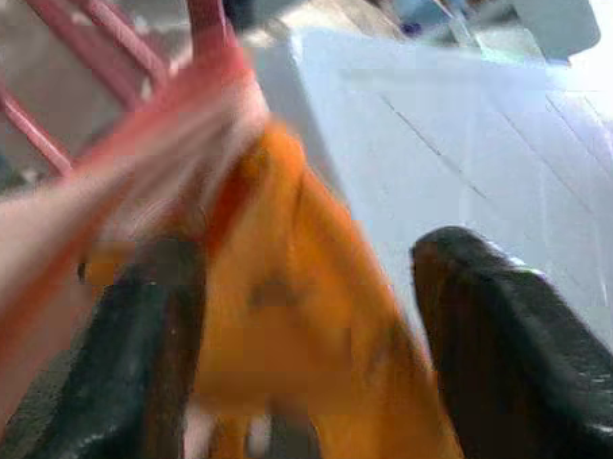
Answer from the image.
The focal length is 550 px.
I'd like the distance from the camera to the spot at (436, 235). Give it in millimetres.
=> 99 mm.
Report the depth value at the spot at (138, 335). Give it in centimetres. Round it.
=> 6 cm.
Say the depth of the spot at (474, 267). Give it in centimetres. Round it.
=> 8 cm.
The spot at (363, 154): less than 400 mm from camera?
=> Yep.
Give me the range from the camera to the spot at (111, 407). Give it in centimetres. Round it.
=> 6 cm.
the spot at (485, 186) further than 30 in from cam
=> Nope.
